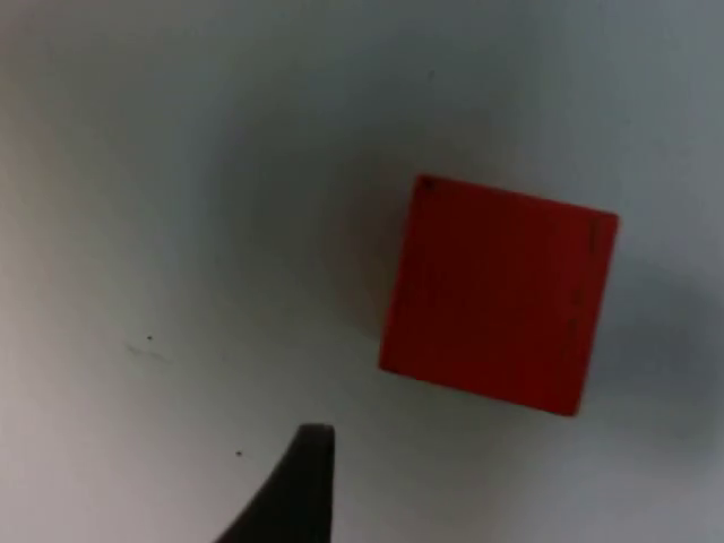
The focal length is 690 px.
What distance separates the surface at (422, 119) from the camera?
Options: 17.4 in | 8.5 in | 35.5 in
8.5 in
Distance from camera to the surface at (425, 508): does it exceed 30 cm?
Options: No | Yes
No
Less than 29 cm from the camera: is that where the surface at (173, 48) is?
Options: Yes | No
Yes
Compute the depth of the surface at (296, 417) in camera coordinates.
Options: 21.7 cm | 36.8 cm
21.7 cm
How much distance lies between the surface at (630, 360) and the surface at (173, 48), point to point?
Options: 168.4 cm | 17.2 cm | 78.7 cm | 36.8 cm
17.2 cm
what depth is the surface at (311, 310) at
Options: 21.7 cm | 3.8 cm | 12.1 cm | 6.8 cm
21.7 cm
